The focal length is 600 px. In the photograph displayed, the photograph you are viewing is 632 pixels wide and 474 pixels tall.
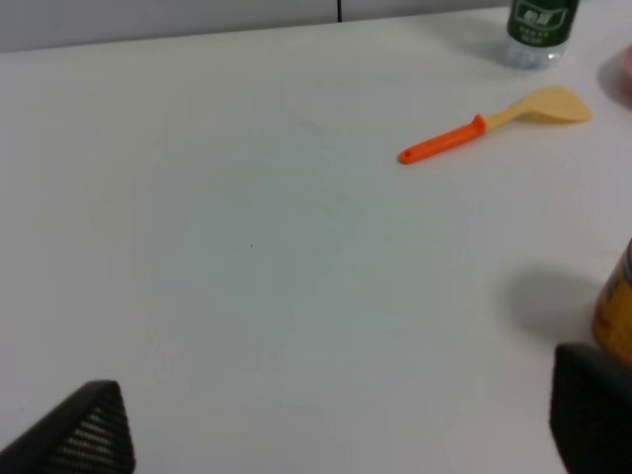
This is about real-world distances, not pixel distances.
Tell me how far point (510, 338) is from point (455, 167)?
0.170 meters

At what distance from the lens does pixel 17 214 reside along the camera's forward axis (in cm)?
51.2

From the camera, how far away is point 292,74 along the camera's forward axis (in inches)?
24.57

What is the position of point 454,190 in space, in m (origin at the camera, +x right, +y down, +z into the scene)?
(0.119, -0.037, 0.510)

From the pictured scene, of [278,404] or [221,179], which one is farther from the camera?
[221,179]

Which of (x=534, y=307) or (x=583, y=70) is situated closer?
(x=534, y=307)

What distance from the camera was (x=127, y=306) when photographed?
1.466ft

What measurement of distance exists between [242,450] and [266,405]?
3.2cm

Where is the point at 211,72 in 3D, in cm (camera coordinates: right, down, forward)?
(-10.9, -17.0, 63.5)

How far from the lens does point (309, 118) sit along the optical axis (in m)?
0.577

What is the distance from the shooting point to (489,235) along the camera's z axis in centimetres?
47.8

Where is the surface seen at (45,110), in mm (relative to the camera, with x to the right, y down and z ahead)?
(-269, -124, 605)

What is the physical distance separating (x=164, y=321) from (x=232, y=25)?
0.381 m

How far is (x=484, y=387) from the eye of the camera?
0.396 metres

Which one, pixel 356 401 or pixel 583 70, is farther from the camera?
pixel 583 70

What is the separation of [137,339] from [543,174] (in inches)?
13.98

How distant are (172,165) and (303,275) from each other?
0.575ft

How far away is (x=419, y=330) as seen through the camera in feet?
1.394

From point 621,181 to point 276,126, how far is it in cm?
30.6

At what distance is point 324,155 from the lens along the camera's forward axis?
545mm

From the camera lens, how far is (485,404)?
388mm
